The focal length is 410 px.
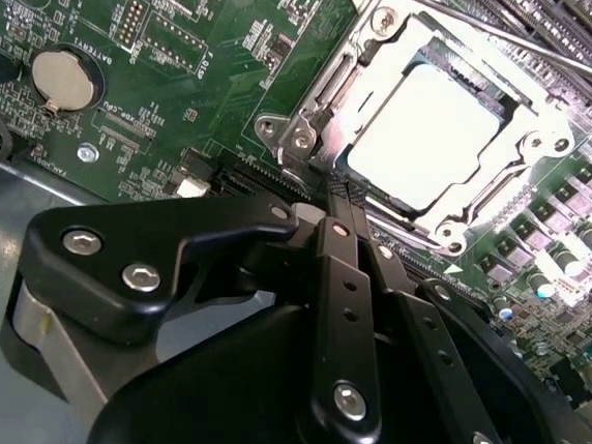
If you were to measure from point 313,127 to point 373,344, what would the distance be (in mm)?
89

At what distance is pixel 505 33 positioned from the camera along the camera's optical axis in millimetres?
129

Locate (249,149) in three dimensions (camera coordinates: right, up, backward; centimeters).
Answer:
(-1.7, 2.7, -15.5)

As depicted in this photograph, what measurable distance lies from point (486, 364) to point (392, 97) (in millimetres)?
85

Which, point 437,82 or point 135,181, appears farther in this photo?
point 135,181

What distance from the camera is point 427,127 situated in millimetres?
139

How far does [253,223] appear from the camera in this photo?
0.104 m

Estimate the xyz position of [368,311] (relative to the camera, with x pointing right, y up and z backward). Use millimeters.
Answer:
(15, -19, -86)

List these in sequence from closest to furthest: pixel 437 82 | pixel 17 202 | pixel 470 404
pixel 470 404
pixel 437 82
pixel 17 202

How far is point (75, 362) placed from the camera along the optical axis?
0.218 feet

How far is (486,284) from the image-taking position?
18.5cm

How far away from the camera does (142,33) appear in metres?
0.136

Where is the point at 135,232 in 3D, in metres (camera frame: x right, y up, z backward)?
(-0.032, -0.002, -0.082)

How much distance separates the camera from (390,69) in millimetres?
132

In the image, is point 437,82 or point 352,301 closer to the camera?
point 352,301

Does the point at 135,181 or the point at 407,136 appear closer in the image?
the point at 407,136

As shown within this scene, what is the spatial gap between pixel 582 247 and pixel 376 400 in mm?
154

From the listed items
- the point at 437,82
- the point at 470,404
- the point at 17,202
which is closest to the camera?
the point at 470,404

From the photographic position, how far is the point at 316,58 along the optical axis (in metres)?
0.138

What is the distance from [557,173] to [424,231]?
5.5 cm

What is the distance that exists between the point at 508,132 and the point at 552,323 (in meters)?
0.111

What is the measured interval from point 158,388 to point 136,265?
0.024 metres

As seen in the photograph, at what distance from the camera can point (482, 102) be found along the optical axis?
0.138 m
